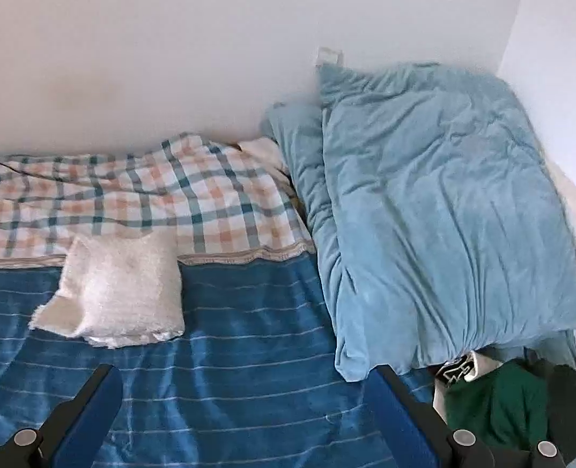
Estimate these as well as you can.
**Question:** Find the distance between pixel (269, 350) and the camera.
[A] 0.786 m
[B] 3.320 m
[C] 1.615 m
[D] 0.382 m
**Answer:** A

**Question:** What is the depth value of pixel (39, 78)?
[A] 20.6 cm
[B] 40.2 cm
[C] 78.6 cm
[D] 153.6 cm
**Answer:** C

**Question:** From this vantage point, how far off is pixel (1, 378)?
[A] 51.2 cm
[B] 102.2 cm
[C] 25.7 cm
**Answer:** A

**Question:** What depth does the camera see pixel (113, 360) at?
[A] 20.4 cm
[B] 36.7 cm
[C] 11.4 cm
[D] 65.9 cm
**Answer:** D

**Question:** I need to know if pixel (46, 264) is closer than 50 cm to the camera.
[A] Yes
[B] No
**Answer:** B

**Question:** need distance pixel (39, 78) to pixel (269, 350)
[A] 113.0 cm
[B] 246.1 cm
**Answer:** A

